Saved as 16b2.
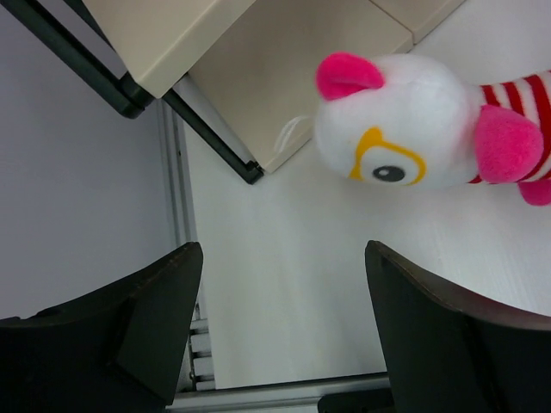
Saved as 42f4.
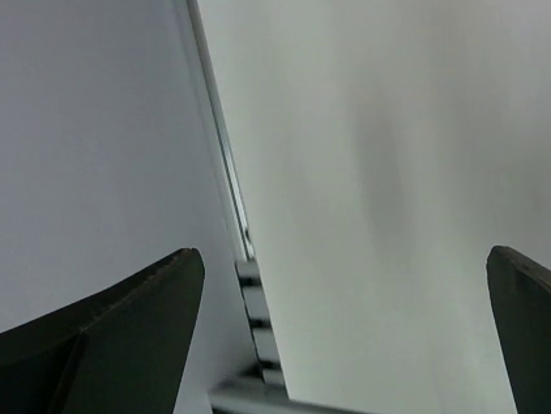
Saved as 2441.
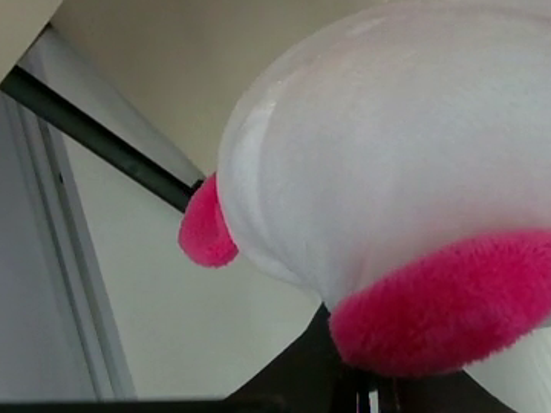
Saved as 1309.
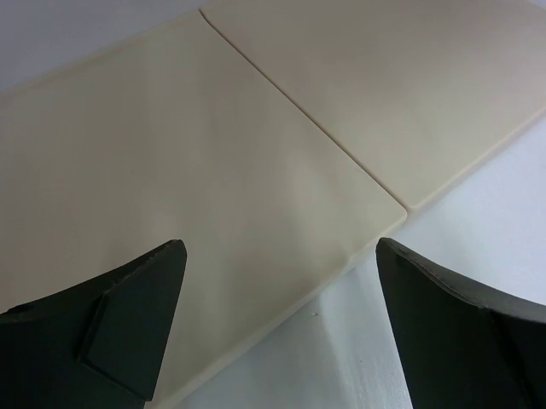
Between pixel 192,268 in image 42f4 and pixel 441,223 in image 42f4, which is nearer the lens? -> pixel 192,268 in image 42f4
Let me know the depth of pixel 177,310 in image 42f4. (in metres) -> around 0.133 meters
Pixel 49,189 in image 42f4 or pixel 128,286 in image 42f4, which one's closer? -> pixel 128,286 in image 42f4
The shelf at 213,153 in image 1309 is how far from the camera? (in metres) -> around 0.213 meters
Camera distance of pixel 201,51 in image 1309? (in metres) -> around 0.263 meters
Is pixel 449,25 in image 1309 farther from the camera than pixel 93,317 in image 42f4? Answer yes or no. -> yes
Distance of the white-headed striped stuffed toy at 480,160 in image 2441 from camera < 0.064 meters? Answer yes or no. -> no
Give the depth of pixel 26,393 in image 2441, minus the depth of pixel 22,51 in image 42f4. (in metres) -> 0.142 meters
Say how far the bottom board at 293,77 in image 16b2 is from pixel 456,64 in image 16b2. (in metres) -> around 0.187 meters
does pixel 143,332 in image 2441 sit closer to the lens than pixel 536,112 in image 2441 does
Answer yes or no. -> no
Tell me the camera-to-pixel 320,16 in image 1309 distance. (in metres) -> around 0.283 meters
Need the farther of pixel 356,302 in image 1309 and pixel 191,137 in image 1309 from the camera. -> pixel 191,137 in image 1309
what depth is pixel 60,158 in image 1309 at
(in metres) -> around 0.212 meters
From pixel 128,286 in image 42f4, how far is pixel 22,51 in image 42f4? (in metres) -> around 0.254 meters
